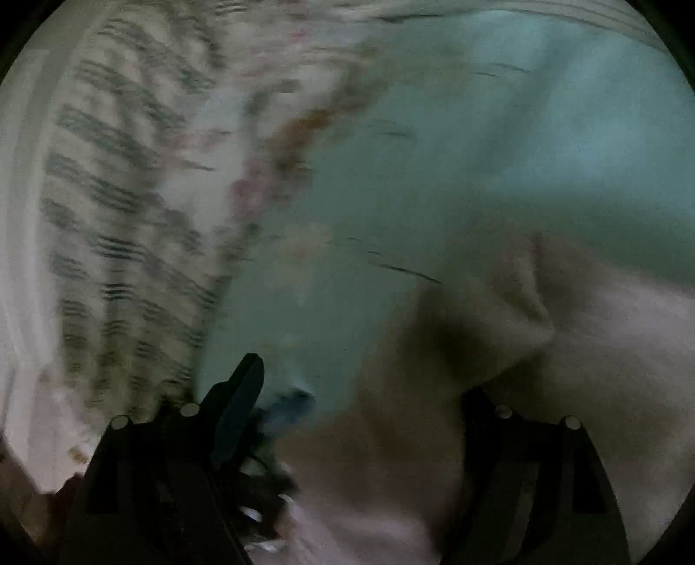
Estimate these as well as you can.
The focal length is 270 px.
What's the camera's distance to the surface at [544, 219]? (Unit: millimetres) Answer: Estimated at 93 millimetres.
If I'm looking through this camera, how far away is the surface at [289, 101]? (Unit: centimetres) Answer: Depth: 23.4 centimetres.
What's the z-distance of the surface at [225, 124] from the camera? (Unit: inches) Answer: Close to 10.5 inches.
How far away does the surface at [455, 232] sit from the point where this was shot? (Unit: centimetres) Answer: Roughly 13.5 centimetres from the viewpoint.
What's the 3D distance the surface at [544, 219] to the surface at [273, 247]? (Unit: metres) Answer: I'd say 0.289 metres.
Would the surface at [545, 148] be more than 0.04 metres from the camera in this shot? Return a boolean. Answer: true
